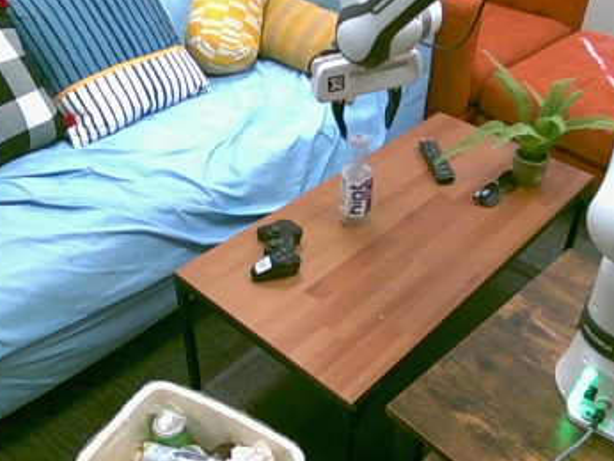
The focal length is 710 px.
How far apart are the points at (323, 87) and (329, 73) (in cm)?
2.8
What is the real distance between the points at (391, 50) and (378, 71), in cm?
19.2
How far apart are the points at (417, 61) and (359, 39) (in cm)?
24.5
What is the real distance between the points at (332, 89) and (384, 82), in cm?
9.6
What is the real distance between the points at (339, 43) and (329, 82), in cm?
16.9
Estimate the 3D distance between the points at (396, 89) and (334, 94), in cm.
12.3
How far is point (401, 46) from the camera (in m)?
1.062
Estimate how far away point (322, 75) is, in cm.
120.4
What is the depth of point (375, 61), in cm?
103.9
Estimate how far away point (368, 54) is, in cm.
103.0
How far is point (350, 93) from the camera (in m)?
1.244
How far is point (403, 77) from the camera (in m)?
1.258
